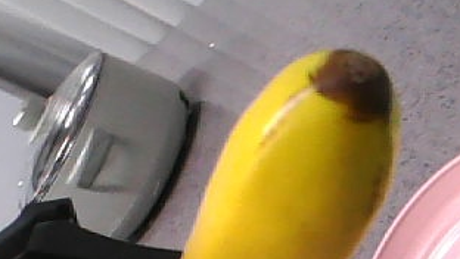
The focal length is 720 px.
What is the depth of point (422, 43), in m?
0.528
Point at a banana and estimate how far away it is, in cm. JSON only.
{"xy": [300, 180], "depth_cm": 15.4}
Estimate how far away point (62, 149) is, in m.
0.828
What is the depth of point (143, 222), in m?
0.897
